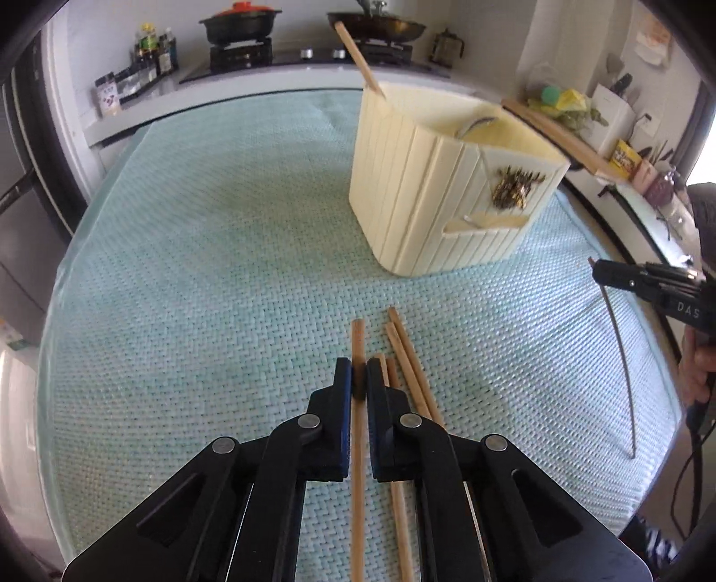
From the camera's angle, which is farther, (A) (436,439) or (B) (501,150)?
(B) (501,150)

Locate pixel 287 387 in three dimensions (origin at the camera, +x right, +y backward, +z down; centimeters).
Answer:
(-4.4, -16.9, 5.9)

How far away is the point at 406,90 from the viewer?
0.631ft

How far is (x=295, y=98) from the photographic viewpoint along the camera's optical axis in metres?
0.454

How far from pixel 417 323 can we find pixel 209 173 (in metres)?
0.301

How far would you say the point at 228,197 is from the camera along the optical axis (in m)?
0.264

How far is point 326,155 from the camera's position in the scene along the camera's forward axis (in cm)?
32.8

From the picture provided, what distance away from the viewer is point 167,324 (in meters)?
0.179

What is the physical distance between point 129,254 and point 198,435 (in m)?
0.194

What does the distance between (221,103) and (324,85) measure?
23.1 centimetres

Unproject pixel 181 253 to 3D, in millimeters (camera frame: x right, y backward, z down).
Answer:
(-160, -217, -40)

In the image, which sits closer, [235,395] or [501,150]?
[501,150]

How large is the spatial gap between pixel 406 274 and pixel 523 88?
0.965 metres

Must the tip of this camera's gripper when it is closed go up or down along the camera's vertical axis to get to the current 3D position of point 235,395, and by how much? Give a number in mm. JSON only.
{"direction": "down", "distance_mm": 30}

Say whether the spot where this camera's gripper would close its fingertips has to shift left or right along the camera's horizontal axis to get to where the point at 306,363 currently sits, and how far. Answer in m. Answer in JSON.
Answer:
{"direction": "left", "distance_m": 0.032}

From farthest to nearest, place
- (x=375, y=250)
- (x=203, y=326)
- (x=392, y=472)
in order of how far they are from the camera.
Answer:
1. (x=375, y=250)
2. (x=203, y=326)
3. (x=392, y=472)

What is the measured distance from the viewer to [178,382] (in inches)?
6.21

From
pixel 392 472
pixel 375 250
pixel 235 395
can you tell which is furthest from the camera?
pixel 375 250

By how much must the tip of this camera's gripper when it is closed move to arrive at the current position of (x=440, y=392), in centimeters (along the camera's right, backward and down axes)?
(5.9, -4.7, 3.2)

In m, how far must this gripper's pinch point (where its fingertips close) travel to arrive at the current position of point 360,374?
0.009

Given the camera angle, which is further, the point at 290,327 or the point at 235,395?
the point at 290,327

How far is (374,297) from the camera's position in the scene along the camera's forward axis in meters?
0.215

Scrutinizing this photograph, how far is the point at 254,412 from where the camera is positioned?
0.157 metres

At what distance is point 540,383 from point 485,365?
6.0 cm

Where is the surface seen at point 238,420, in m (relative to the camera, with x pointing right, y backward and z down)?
(-0.074, -0.152, 0.079)

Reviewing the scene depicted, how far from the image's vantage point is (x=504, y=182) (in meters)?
0.155

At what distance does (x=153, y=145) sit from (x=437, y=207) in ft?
1.607
